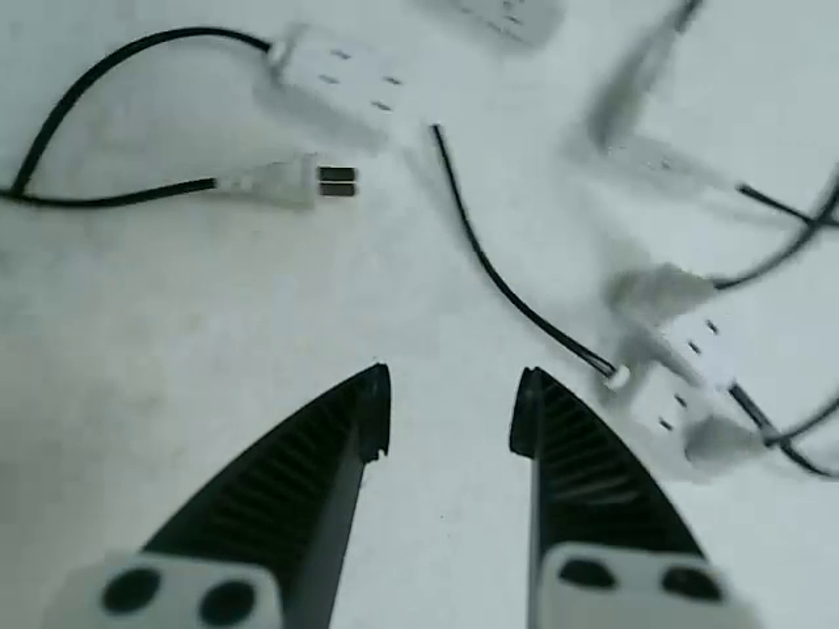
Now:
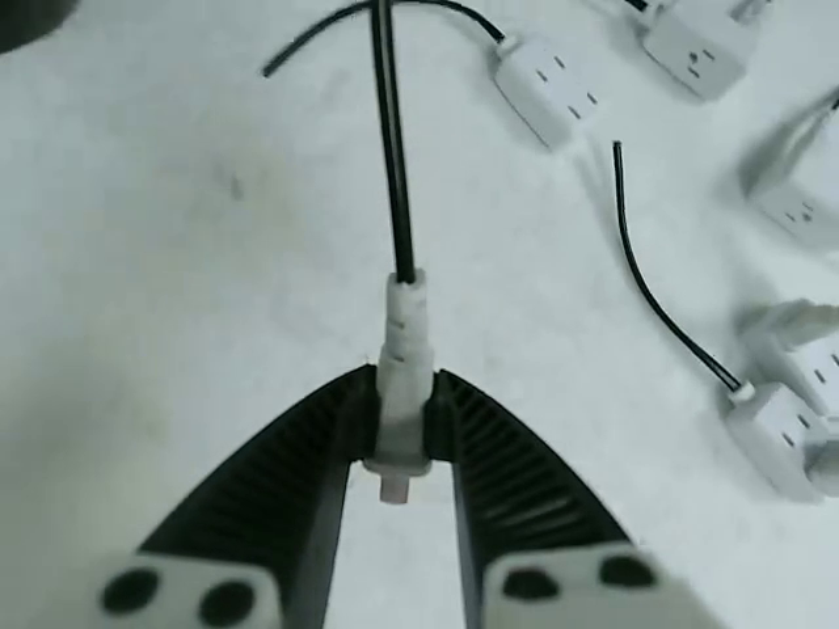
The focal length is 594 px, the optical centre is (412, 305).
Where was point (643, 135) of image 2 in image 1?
[467, 107]
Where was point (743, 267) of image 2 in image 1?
[606, 233]
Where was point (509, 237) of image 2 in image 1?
[338, 261]
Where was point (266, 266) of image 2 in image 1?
[62, 361]
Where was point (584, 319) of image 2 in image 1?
[436, 333]
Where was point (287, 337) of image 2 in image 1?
[104, 435]
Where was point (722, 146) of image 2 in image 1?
[566, 96]
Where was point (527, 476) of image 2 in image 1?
on the gripper
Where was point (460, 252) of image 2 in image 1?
[285, 291]
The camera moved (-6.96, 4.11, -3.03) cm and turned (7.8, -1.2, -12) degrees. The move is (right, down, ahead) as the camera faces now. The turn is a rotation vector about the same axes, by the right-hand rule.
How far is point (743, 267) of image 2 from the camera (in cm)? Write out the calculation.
In image 1: (606, 233)
Lens distortion: small
Without the rotation = (606, 233) rotated by (-7.8, 1.2, 12) degrees = (622, 357)
Shift in x = 622 − 743 = -121 px
Pixels from centre = 622 − 412 = 210 px
Depth = (focal length × move right − pixels from centre × move ahead) / shift = (594 × (-6.96) − 210 × (-3.03)) / (-121) = (-4134.24 − (-636.3)) / (-121) = -3497.94 / (-121) = 28.9 cm
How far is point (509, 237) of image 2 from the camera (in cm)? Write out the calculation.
In image 1: (338, 261)
Lens distortion: small
Without the rotation = (338, 261) rotated by (-7.8, 1.2, 12) degrees = (353, 328)
Shift in x = 353 − 509 = -156 px
Pixels from centre = 353 − 412 = -59 px
Depth = (focal length × move right − pixels from centre × move ahead) / shift = (594 × (-6.96) − (-59) × (-3.03)) / (-156) = (-4134.24 − 178.77) / (-156) = -4313.01 / (-156) = 27.6 cm
